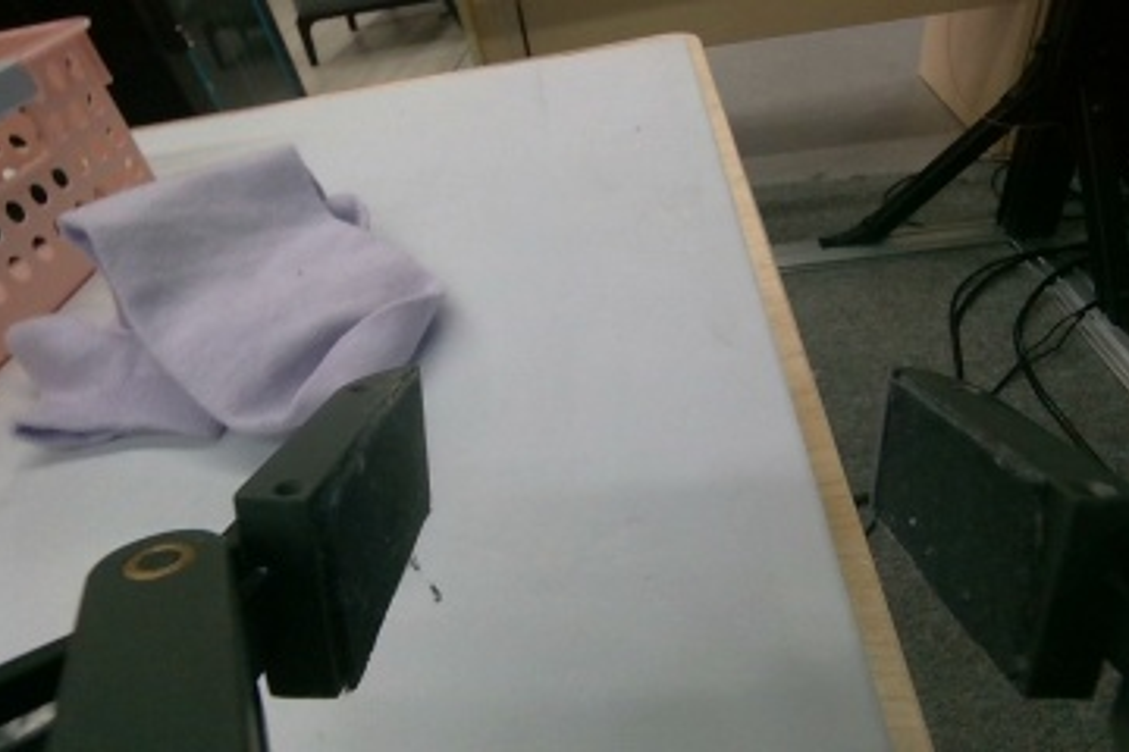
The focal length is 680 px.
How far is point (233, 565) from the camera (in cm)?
6.4
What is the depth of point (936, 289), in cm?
124.5
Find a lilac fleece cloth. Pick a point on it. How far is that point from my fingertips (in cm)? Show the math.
Where the fingertips would meet: pixel (651, 415), depth ≈ 11.2 cm
Lilac fleece cloth: pixel (274, 305), depth ≈ 20.3 cm
Forward = object depth - fingertip depth = 20.3 - 11.2 = 9.1 cm
Right of the fingertips ≈ -10.5 cm
Down from the fingertips ≈ -2.7 cm
Total distance = √(forward² + right² + down²) = √(9.1² + (-10.5)² + (-2.7)²) = 14.2 cm
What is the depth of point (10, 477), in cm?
20.3
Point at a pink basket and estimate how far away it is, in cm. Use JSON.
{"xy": [51, 158], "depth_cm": 27.9}
